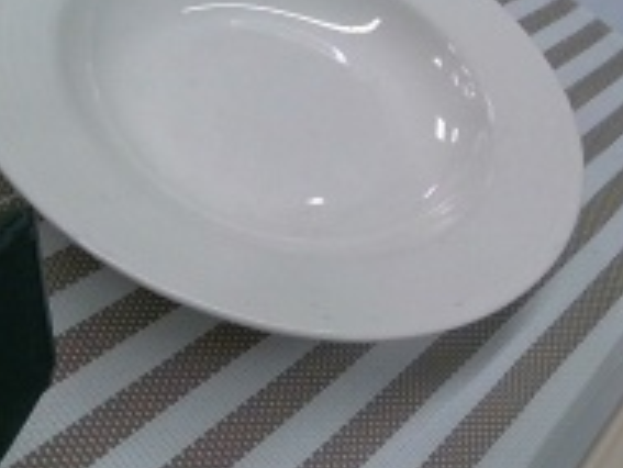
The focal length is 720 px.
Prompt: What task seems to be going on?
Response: Possibly picking up or placing a plate

Prompt: How far do you reckon the plate at (268, 87) is from the spot at (100, 41)? Answer in mm. A rough figure will do. Just the number.
Response: 63

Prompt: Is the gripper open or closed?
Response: I can't tell, as only a dark piece at the left edge is visible and it may not be the gripper.

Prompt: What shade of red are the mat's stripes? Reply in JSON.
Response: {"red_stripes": false, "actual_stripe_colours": ["brown", "pale blue-grey"]}

Prompt: Which one is closer to the lens, the spot at (285, 262) or the plate at (268, 87), in this image?
Response: spot at (285, 262)

Prompt: Estimate depth: the spot at (416, 334). Answer in mm. A rough figure will do. Just the number.
Response: 187

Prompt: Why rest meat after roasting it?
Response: So it keeps more of its juices

